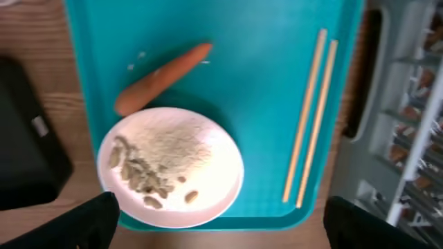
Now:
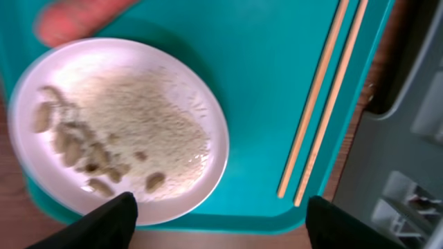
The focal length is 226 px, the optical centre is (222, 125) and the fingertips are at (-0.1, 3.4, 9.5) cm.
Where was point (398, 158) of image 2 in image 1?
[364, 171]
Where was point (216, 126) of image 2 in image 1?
[233, 155]
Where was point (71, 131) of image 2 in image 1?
[134, 165]
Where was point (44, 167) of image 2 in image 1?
[116, 190]
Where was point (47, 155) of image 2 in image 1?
[117, 181]
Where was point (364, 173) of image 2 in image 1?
[345, 180]
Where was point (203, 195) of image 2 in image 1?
[226, 204]
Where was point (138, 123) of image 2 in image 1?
[179, 157]
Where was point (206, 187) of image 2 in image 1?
[229, 199]
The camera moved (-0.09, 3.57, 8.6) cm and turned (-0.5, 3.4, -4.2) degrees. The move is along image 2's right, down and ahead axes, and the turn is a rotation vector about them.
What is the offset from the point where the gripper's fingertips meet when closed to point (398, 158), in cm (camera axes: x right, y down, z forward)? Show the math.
In image 1: (364, 171)
Lens distortion: small
Without the rotation = (364, 171) rotated by (0.5, -3.4, 4.2) degrees = (342, 177)
Disparity in x = 342 - 398 = -56 px
Pixels from centre = 342 - 222 = 120 px
Depth = (focal length * move right - pixels from centre * move ahead) / disparity = (226 * (-0.09) - 120 * 8.6) / (-56) = (-20.34 - 1032) / (-56) = -1052.34 / (-56) = 18.8 cm
Right of the camera: about 14.9 cm
Down from the camera: about 2.8 cm
From the fingertips = (right, down, depth) - fingertips = (14.9, 2.8, 18.8) - (-0.1, 3.4, 9.5) = (15.0, -0.6, 9.3) cm
Is that point where the fingertips would close? no
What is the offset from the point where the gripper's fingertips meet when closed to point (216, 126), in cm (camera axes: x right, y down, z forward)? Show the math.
In image 1: (233, 155)
Lens distortion: small
Without the rotation = (233, 155) rotated by (0.5, -3.4, 4.2) degrees = (217, 153)
Disparity in y = 153 - 126 = 27 px
Pixels from centre = 153 - 125 = 28 px
Depth = (focal length * move down - pixels from centre * move ahead) / disparity = (226 * 3.57 - 28 * 8.6) / 27 = (806.82 - 240.8) / 27 = 566.02 / 27 = 21.0 cm
Right of the camera = (x - centre x) * depth / focal length = (216 - 222) * 21.0 / 226 = -0.6 cm
Down from the camera = (y - centre y) * depth / focal length = (126 - 125) * 21.0 / 226 = 0.1 cm
From the fingertips = (right, down, depth) - fingertips = (-0.6, 0.1, 21.0) - (-0.1, 3.4, 9.5) = (-0.5, -3.3, 11.5) cm
Is that point where the fingertips would close? no
